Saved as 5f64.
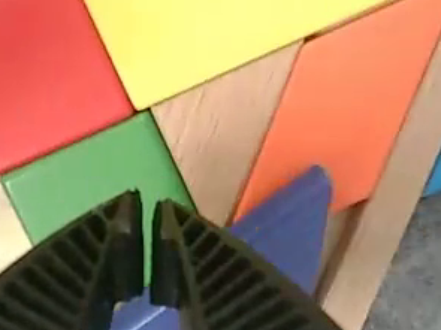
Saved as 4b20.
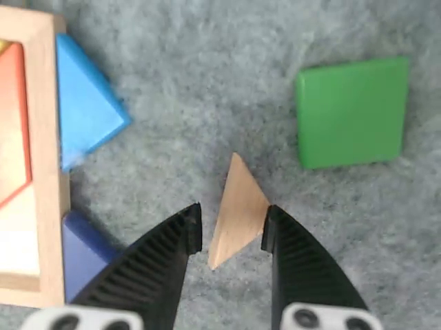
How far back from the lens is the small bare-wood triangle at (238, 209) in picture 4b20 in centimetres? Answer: 12 centimetres or so.
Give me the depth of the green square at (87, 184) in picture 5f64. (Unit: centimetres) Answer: That's 14 centimetres.
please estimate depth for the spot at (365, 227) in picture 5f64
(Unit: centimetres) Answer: I'd estimate 15 centimetres.
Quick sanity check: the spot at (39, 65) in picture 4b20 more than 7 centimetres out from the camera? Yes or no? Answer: Yes
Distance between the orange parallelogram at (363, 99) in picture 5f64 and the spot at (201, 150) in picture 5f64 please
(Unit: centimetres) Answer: About 4 centimetres.
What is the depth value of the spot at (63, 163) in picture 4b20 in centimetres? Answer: It's 11 centimetres away.
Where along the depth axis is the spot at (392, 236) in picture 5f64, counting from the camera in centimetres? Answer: The camera is 15 centimetres from the spot at (392, 236) in picture 5f64.
